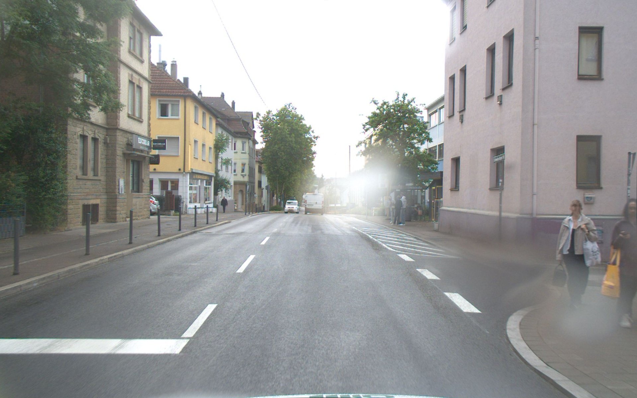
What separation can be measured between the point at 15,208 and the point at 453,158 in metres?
17.2

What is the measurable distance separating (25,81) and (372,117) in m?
29.4

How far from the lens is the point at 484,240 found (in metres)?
19.2

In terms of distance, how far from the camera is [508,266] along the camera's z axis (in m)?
13.4

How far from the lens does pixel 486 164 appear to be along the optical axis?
1952 centimetres

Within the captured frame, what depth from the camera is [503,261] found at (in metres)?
14.9

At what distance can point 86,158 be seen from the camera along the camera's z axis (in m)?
24.4

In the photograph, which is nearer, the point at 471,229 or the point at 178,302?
the point at 178,302

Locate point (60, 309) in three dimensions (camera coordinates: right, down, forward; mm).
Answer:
(-3449, 1412, 7227)

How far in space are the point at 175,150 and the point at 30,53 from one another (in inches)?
1113

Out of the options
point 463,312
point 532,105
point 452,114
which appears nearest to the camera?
point 463,312

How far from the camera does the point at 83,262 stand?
1125 cm

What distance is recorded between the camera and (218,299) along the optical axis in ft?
25.7

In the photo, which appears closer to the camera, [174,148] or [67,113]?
[67,113]

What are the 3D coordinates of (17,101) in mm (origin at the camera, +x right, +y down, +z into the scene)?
(-11199, -3443, 20040)

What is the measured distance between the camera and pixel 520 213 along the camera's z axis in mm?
16234

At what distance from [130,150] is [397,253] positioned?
18286 mm

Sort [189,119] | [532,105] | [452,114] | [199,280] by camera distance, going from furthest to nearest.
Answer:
[189,119], [452,114], [532,105], [199,280]

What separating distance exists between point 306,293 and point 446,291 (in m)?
2.58

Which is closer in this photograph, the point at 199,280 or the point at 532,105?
the point at 199,280

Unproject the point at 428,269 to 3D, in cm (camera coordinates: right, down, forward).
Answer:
(249, 153, 1218)

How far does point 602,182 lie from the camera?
16332mm

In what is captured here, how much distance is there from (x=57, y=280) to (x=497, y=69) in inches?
598
